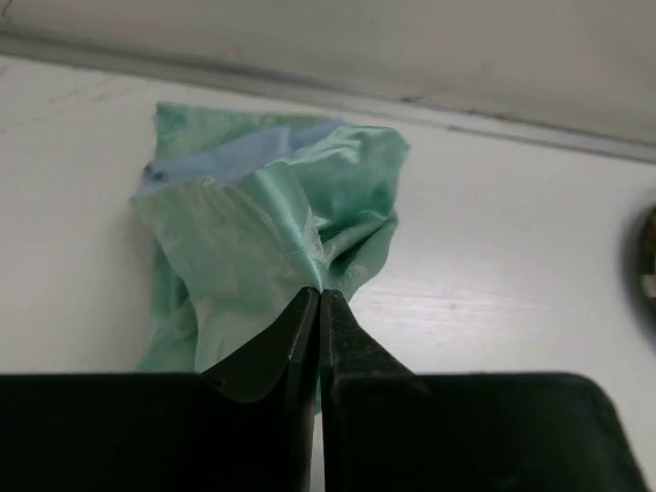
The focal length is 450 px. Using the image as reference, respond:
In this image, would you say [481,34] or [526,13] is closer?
[526,13]

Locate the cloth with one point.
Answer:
[253, 213]

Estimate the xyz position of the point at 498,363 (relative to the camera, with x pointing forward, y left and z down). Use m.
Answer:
(0.450, -0.172, 0.118)

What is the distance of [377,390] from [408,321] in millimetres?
428

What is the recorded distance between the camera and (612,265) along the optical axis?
502 millimetres

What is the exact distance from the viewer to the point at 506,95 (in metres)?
0.517

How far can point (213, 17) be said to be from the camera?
17.64 inches

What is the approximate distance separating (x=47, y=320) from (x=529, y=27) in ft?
1.716

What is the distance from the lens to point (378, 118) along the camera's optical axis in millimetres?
520

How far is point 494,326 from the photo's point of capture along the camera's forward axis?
0.460 meters

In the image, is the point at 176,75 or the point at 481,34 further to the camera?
the point at 176,75

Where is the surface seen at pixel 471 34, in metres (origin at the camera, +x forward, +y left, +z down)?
(0.438, -0.141, -0.208)

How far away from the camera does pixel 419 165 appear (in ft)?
1.666

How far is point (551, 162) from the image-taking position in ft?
1.756

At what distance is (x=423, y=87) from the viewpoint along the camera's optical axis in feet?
1.703

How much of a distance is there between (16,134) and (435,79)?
0.442 m

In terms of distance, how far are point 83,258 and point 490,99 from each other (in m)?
0.471

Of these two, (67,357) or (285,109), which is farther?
(285,109)
